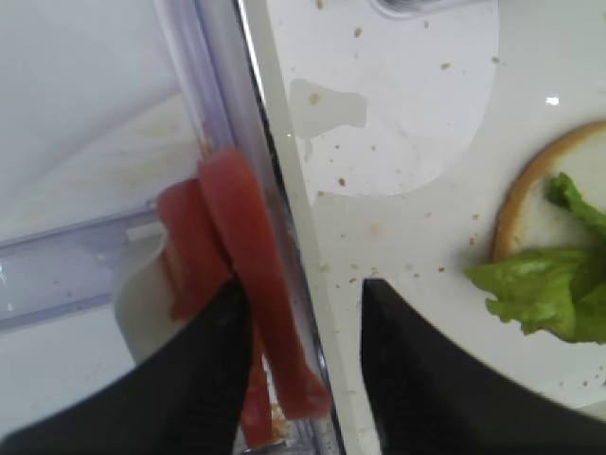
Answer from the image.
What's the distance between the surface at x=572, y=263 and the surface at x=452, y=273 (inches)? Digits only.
1.8
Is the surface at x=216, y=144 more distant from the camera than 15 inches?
no
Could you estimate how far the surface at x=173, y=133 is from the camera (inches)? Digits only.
6.3
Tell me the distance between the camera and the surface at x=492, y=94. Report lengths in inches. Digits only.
6.6
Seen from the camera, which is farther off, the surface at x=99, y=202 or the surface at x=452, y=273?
surface at x=452, y=273
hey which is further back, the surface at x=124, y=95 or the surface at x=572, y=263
surface at x=572, y=263
